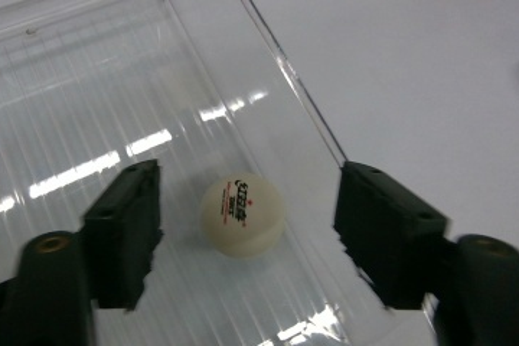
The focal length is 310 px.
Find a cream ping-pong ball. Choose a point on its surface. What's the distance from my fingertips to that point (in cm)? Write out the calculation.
Where the fingertips would meet: pixel (249, 191), depth ≈ 11.2 cm
Cream ping-pong ball: pixel (242, 205), depth ≈ 14.2 cm
Forward = object depth - fingertip depth = 14.2 - 11.2 = 3.0 cm
Right of the fingertips ≈ 0.0 cm
Down from the fingertips ≈ 0.8 cm
Straight-line distance = sqrt(forward^2 + right^2 + down^2) = sqrt(3.0^2 + 0.0^2 + 0.8^2) = 3.1 cm
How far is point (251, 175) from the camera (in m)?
0.15
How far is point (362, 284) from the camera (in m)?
0.17
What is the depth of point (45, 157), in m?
0.17
